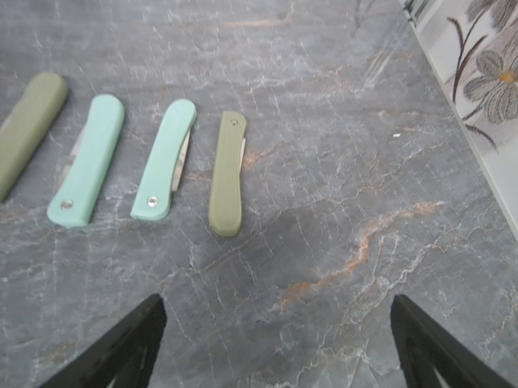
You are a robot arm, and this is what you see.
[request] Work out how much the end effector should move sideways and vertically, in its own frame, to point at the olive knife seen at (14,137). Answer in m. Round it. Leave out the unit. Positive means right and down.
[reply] [-0.19, -0.04]
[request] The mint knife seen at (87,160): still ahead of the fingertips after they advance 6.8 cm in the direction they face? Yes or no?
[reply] yes
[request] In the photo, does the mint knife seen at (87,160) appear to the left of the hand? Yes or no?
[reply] yes
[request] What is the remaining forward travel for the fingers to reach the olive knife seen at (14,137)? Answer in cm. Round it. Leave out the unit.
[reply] 10
